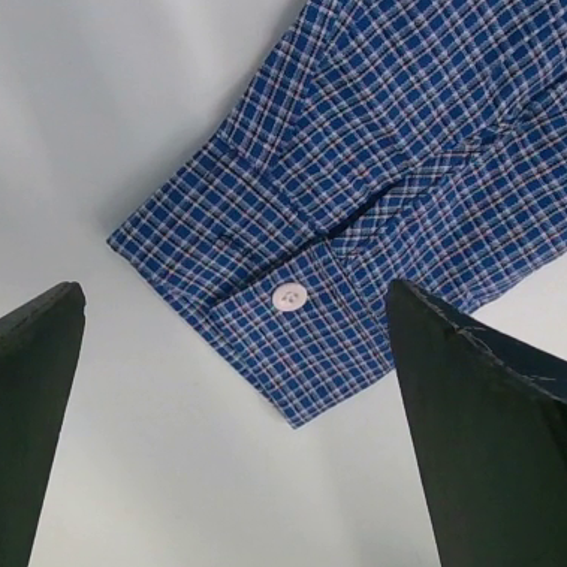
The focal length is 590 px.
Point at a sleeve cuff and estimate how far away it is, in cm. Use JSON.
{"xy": [235, 238], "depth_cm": 20.4}
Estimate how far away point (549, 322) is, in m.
0.24
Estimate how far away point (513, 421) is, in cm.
8.3
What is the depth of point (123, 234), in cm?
20.1
